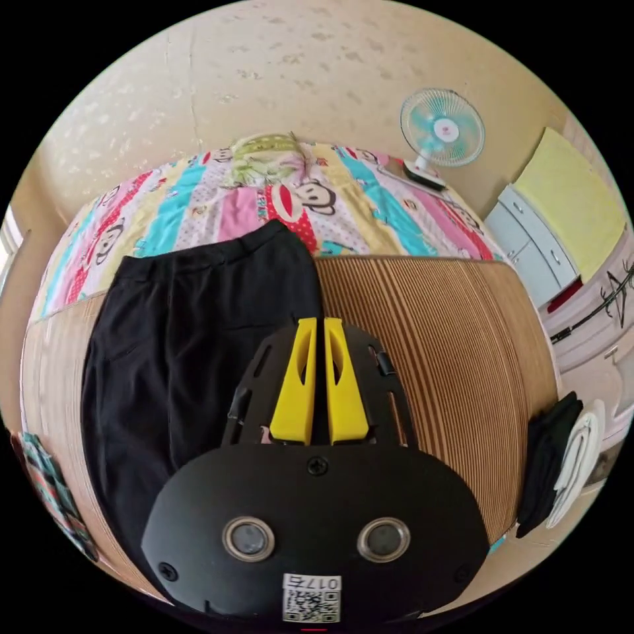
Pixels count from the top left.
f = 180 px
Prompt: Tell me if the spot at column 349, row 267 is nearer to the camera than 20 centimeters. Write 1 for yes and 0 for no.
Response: 0

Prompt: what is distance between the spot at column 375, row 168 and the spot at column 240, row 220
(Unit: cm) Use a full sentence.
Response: From the spot at column 375, row 168 to the spot at column 240, row 220 it is 62.4 centimeters.

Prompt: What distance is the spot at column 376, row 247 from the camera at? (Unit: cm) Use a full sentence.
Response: From where the picture was taken, the spot at column 376, row 247 is about 38.5 centimeters away.

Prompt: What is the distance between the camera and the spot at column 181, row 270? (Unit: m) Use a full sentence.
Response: The spot at column 181, row 270 is at a depth of 0.264 meters.

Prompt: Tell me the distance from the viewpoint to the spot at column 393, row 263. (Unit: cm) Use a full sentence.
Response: In this image, the depth of the spot at column 393, row 263 is roughly 37.4 centimeters.

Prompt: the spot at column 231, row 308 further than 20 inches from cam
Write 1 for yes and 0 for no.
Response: 0

